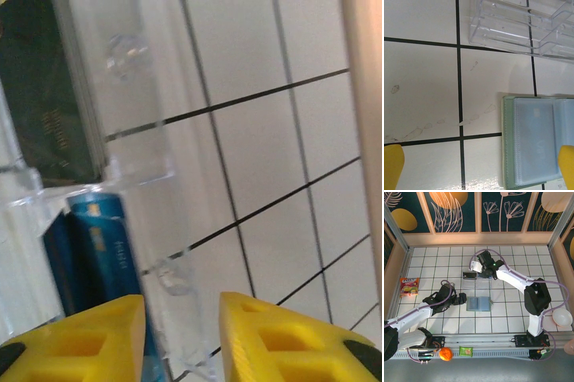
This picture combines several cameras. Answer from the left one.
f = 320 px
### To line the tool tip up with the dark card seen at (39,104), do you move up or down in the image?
Up

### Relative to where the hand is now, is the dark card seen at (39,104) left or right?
Left

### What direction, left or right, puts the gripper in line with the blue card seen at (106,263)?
Left

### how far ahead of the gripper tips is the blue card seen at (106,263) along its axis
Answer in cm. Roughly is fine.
4 cm

